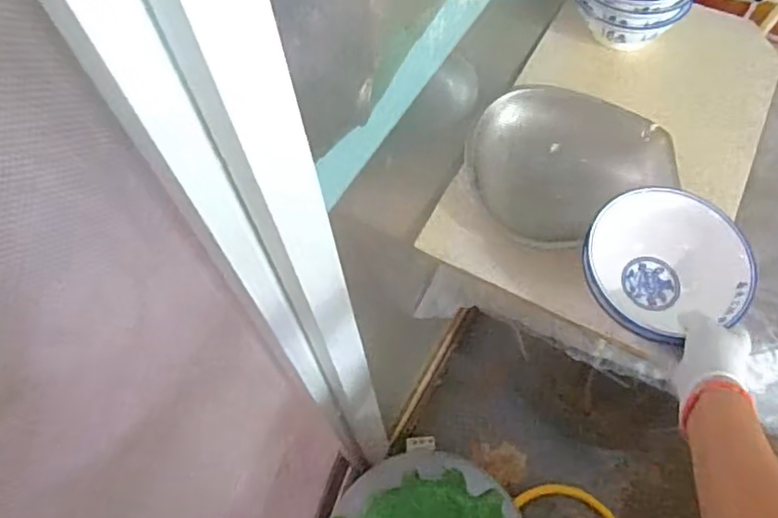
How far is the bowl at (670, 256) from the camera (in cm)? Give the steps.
Opposite edges: (583, 266), (756, 266)
Real size ≈ 20.0 cm
Apparent size = 756 − 583 = 173 px
Focal length ≈ 620 px
Distance from the camera = focal length × real size / apparent size = 620 × 20.0 / 173 = 71.7 cm
